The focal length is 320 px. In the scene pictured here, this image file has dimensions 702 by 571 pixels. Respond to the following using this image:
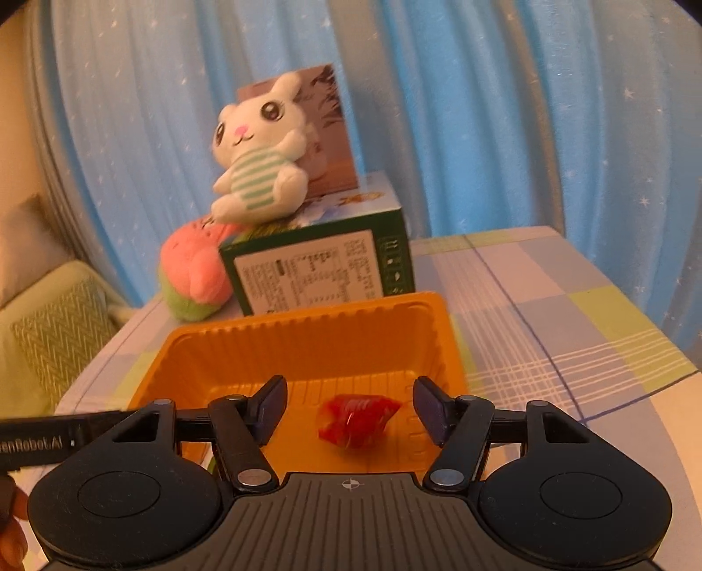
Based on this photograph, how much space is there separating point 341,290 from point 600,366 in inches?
11.09

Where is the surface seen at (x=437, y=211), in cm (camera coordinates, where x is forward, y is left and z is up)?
(63.1, -17.8, 18.5)

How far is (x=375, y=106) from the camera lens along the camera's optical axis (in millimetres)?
477

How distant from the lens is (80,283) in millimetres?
951

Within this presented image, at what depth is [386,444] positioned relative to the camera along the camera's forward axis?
23.7cm

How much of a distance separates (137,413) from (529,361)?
304 mm

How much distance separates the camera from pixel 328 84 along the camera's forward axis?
0.362 m

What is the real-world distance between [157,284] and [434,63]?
116.4 centimetres

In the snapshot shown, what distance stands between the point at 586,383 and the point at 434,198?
479 millimetres

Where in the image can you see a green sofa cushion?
(57,338)

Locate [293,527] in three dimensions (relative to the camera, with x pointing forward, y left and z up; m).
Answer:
(0.044, 0.009, -0.036)

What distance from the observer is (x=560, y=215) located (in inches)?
18.82

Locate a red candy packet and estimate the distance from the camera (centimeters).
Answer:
(358,417), 19.0 centimeters

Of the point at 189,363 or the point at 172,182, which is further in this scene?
the point at 172,182

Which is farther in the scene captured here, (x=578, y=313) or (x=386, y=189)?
(x=386, y=189)

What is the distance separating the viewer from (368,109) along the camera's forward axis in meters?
0.485

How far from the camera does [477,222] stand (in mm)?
636

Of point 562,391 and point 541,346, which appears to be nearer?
point 562,391

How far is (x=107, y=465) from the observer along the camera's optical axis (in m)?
0.050
